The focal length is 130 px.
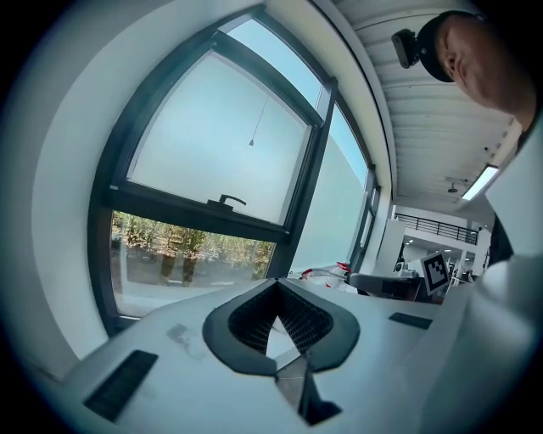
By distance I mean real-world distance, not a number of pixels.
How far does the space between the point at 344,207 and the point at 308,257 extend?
76.5cm

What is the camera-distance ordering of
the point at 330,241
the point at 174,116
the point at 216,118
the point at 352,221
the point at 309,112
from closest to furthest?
the point at 174,116 → the point at 216,118 → the point at 309,112 → the point at 330,241 → the point at 352,221

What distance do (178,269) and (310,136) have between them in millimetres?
1102

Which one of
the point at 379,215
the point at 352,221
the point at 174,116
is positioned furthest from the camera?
the point at 379,215

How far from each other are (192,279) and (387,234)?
10.818 ft

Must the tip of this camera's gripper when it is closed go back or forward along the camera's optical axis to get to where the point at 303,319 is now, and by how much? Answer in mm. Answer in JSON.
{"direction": "back", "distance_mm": 38}

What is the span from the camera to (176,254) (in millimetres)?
499

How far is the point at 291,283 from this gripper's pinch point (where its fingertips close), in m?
0.015

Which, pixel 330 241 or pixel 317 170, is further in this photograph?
pixel 330 241

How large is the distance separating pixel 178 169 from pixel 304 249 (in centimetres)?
98.8

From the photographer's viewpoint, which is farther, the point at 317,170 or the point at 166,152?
the point at 317,170

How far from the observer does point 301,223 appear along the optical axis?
783 millimetres

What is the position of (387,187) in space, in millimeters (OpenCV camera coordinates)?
(2579, -643, 2312)

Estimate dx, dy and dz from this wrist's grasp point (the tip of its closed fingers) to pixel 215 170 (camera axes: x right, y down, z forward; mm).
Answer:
(-266, -255, 414)

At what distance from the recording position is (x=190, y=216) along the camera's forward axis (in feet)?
1.463

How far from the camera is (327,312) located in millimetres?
56

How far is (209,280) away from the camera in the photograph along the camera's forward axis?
61.9 cm

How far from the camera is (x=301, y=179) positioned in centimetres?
76.4

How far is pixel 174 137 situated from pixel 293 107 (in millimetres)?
663

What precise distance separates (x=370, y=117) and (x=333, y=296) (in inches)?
74.75

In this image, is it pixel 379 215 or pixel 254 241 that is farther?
pixel 379 215

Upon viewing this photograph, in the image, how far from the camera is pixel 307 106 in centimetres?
63.6

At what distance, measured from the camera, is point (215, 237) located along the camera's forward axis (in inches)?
23.60

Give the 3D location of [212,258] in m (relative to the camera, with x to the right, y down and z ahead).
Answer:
(-0.314, 0.223, 0.610)

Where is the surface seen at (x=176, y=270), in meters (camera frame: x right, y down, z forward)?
(-0.464, 0.265, 0.506)

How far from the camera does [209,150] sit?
488 mm

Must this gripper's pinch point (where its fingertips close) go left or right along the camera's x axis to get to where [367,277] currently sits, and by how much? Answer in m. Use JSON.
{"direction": "right", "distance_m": 0.149}
